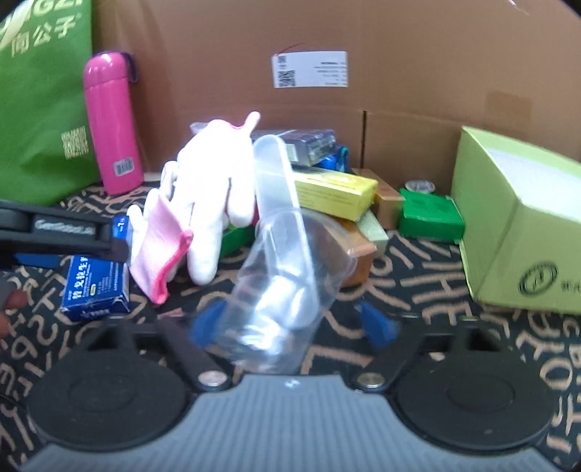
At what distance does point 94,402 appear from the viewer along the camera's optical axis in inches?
1.49

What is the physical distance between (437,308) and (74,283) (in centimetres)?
27.3

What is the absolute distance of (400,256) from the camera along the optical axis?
208 mm

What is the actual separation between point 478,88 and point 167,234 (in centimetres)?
32.9

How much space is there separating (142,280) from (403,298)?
0.617ft

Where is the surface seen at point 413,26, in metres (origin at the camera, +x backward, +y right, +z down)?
(-0.189, 0.124, -0.211)

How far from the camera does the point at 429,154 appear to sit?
269 mm

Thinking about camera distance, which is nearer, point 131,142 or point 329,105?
point 329,105

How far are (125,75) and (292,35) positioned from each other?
220mm

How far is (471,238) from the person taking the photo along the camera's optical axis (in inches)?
7.26

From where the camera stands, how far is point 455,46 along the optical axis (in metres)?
0.188

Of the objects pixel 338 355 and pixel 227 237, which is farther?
pixel 227 237

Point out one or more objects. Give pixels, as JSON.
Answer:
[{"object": "clear cup", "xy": [283, 291]}]

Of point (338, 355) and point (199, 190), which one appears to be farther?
point (199, 190)

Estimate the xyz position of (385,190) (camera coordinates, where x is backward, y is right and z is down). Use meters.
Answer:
(-0.236, 0.088, -0.042)

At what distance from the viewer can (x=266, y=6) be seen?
21.1cm

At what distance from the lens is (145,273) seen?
172 mm

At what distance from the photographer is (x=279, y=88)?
0.880 feet
